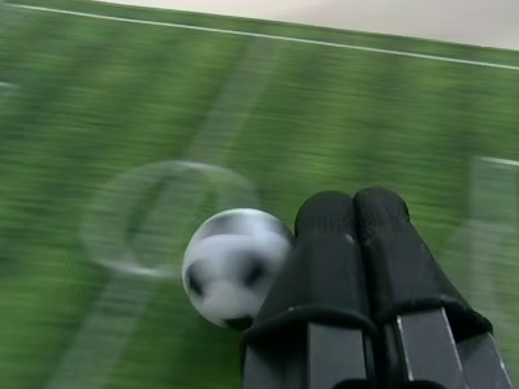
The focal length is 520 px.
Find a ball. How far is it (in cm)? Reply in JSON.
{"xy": [238, 250], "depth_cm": 9.7}
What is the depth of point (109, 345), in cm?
10.4
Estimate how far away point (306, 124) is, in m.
0.15
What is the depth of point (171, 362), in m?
0.10
